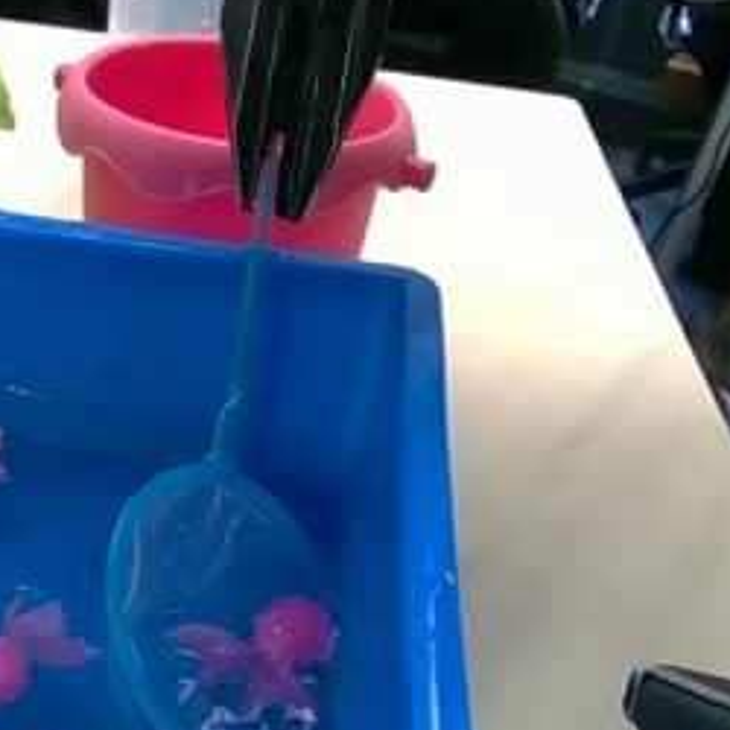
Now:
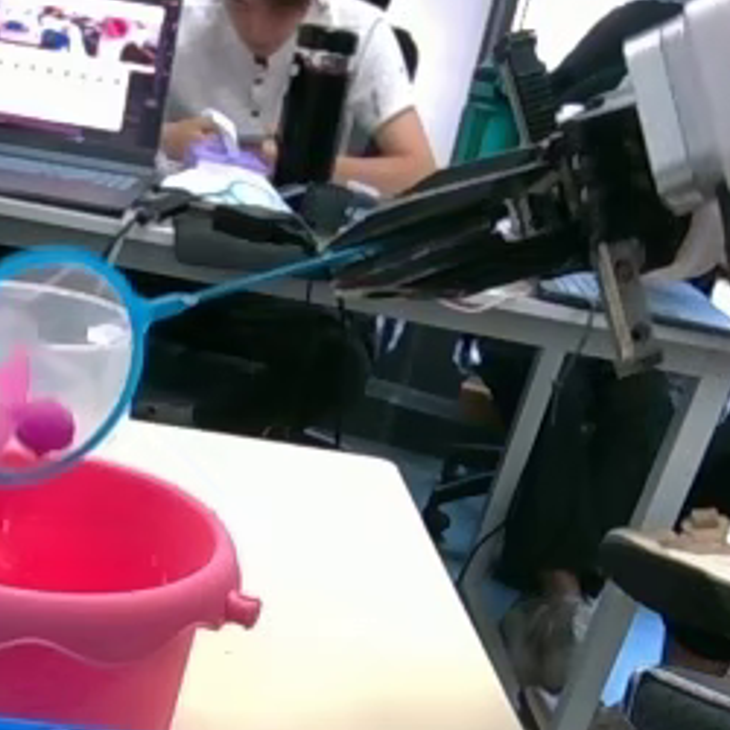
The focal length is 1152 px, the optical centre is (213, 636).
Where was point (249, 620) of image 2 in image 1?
[424, 184]
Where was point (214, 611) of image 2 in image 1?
[393, 174]
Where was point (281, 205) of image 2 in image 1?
out of view
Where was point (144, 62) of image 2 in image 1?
out of view
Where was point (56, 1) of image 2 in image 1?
out of view
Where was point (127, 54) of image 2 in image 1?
out of view
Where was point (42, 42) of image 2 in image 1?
out of view
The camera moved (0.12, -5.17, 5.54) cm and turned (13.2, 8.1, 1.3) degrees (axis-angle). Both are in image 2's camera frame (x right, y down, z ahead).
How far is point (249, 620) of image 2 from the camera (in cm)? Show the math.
Same point in image 1: (424, 184)
Lens distortion: small
Without the rotation = (424, 184) rotated by (-13.2, -8.1, -1.3) degrees = (244, 472)
Parallax in y = 472 - 620 = -148 px
Pixels from centre = 472 - 636 = -164 px
Depth = (focal length · move down - pixels from centre · move ahead) / parallax = (1152 · (-5.17) - (-164) · 5.54) / (-148) = (-5955.84 - (-908.56)) / (-148) = -5047.28 / (-148) = 34.1 cm
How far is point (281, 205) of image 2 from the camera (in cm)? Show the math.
Same point in image 1: out of view, so can't triangulate
Depth ≈ 119.6 cm
